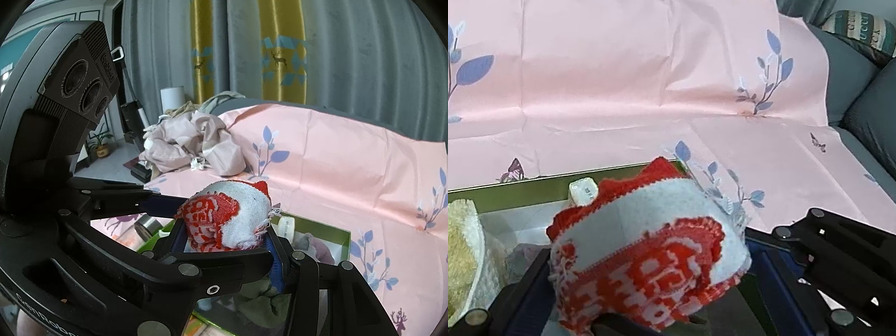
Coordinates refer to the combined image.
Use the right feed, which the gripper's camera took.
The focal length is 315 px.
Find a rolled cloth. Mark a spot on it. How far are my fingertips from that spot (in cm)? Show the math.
Where the fingertips would meet: pixel (663, 253), depth ≈ 13.1 cm
Rolled cloth: pixel (648, 257), depth ≈ 8.7 cm
Forward = object depth − fingertip depth = 8.7 − 13.1 = -4.4 cm
Right of the fingertips ≈ -0.4 cm
Down from the fingertips ≈ -1.0 cm
Straight-line distance = √(forward² + right² + down²) = √((-4.4)² + (-0.4)² + (-1.0)²) = 4.5 cm
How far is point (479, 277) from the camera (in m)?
0.143
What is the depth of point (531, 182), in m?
0.244
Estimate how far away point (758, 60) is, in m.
0.569
